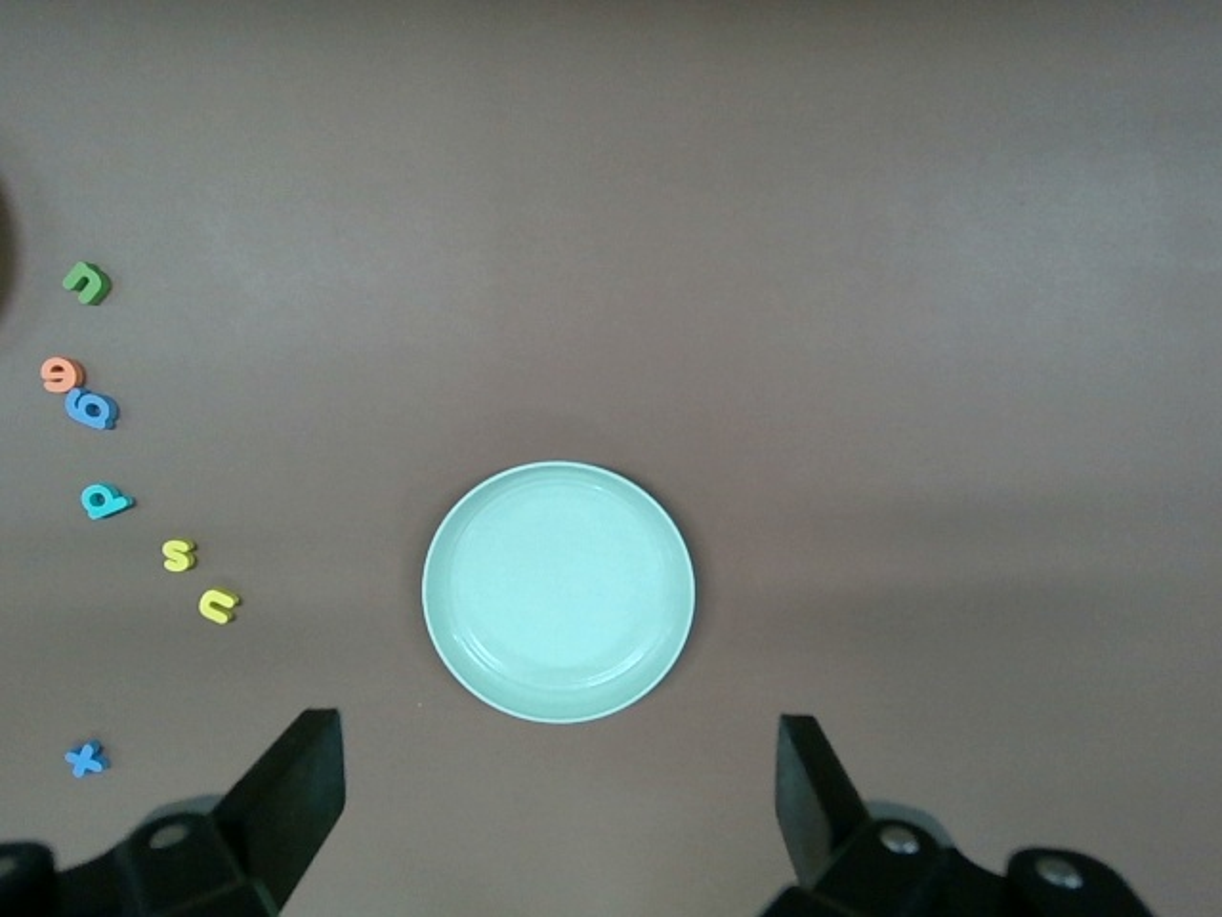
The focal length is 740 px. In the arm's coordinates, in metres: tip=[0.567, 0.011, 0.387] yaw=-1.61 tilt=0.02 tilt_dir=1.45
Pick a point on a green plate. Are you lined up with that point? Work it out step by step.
Green plate: pixel (560, 591)
Spot straight below the gripper: (607, 485)
Offset right in the image ≈ -0.037 m
Offset up in the image ≈ -0.083 m
Image right, in the arm's axes = (cos(yaw), sin(yaw)) = (cos(-1.61), sin(-1.61)) = (-0.039, -0.999)
Image up, in the arm's axes = (-sin(yaw), cos(yaw)) = (0.999, -0.039)
Move = offset right × image right + offset up × image up = -0.037 × (-0.039, -0.999) + (-0.083) × (0.999, -0.039) = (-0.081, 0.040) m
New position = tip + move = (0.567, 0.011) + (-0.081, 0.040) = (0.486, 0.051) m
Distance to move = √((-0.081)² + 0.040²) = 0.090 m
Lined up (within 0.02 m)? 0.090 ≥ 0.02, so no
